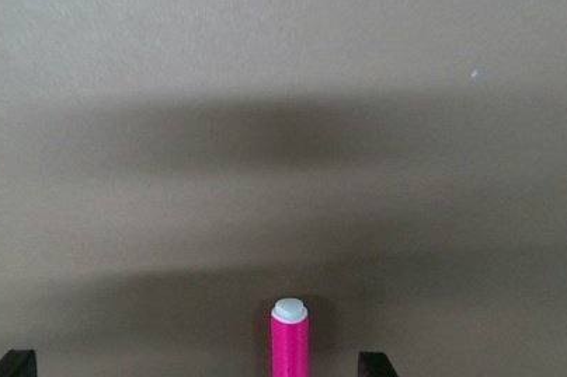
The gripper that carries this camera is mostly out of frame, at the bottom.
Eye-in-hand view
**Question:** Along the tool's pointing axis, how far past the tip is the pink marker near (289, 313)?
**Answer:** approximately 6.8 cm

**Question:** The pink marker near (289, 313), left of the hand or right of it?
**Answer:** right

